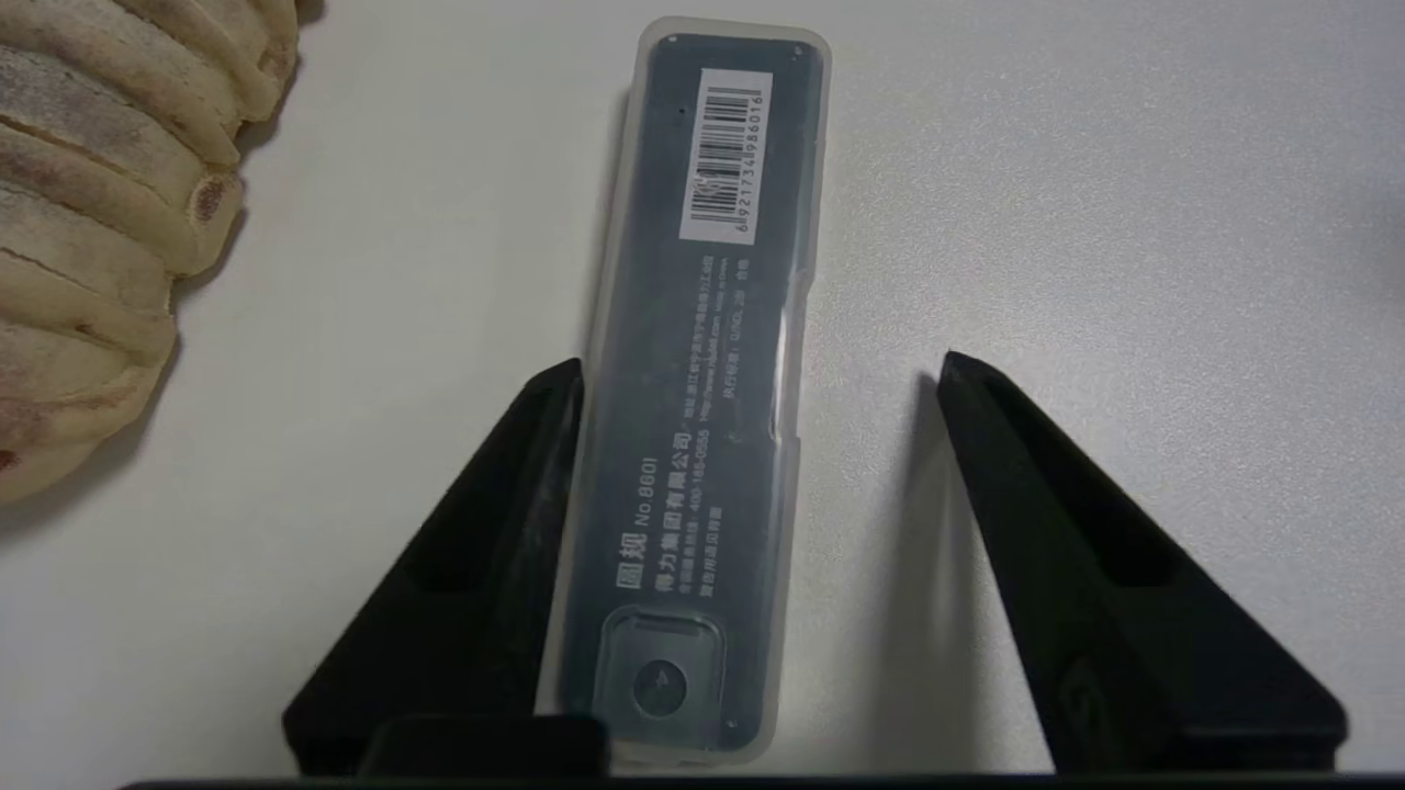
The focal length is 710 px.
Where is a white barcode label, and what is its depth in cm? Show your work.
Position in the image: (733, 91)
Edge pixels: (690, 152), (763, 160)
Apparent size = sqrt((763 - 690)**2 + (160 - 152)**2) = 73 px
Actual size ~ 1.3 cm
Depth = focal length * actual size / apparent size = 710 * 1.3 / 73 = 12.6 cm
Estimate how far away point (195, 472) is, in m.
0.130
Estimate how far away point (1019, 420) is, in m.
0.099
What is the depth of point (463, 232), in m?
0.138
